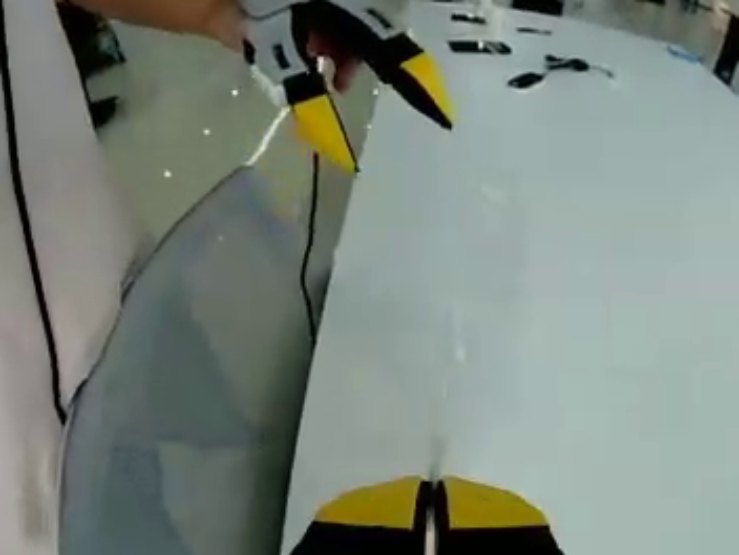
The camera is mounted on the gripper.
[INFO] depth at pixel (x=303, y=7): 10 in
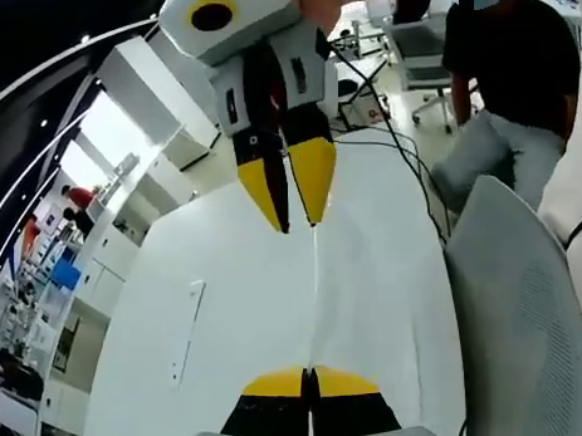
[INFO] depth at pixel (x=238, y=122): 7 in
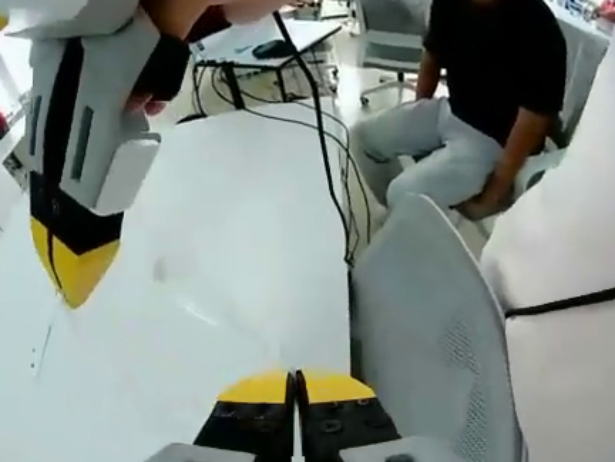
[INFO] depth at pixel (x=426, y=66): 33 in
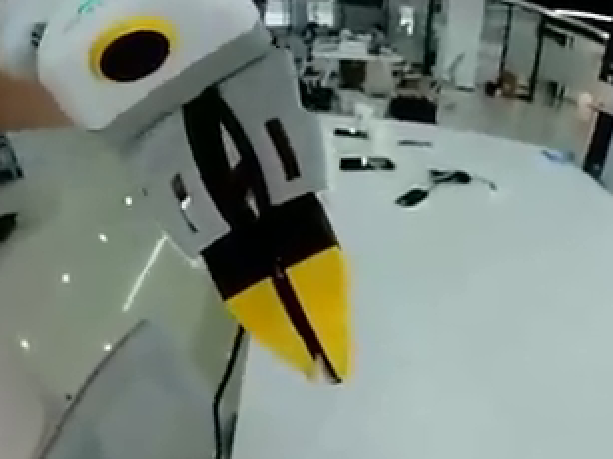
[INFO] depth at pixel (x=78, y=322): 83 in
